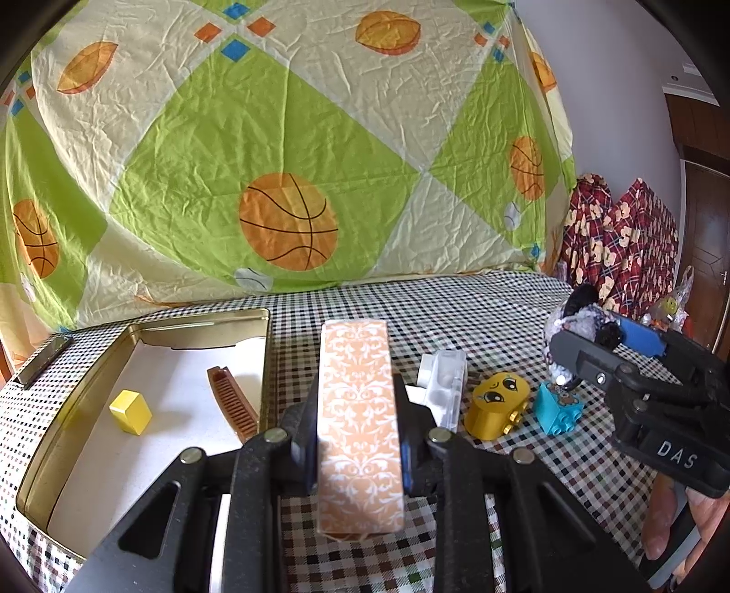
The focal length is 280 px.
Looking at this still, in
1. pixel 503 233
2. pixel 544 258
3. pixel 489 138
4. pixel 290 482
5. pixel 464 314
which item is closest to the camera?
pixel 290 482

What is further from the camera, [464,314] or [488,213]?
[488,213]

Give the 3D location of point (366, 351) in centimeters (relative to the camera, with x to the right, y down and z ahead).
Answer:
(0.3, 1.4, 9.9)

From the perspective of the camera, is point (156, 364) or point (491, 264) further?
point (491, 264)

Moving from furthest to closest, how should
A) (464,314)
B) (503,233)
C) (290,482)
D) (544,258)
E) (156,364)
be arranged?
(544,258), (503,233), (464,314), (156,364), (290,482)

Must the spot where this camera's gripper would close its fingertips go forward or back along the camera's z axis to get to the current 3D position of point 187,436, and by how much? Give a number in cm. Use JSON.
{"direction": "forward", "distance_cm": 5.3}

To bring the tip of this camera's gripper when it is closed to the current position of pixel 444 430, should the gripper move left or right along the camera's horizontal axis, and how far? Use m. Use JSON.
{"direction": "right", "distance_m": 0.028}

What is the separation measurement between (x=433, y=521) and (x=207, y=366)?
0.265 meters

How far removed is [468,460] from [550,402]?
18.3cm

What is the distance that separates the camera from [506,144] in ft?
1.531

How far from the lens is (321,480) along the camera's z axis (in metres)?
0.071

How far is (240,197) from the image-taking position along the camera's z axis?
365 mm

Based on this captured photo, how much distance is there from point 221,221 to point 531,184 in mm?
655

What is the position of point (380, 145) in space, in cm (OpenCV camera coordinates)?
(3.9, -27.4, 40.1)

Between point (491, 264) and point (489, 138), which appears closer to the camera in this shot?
point (489, 138)

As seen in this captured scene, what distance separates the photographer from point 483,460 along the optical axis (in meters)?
0.070

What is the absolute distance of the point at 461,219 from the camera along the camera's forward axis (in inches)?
19.76

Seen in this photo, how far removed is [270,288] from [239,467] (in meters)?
0.423

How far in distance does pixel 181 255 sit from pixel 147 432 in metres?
0.298

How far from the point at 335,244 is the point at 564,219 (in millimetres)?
706

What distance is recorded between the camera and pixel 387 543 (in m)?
0.121

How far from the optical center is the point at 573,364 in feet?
0.351

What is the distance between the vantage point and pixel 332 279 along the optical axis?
478 millimetres

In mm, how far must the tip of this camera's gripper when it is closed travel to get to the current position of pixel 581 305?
146

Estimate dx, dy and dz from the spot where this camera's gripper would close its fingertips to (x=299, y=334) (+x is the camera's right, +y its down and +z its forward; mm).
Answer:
(-75, -6, 228)

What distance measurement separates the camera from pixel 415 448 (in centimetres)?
7.4

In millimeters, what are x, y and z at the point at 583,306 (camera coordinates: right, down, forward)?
(143, -4, 133)
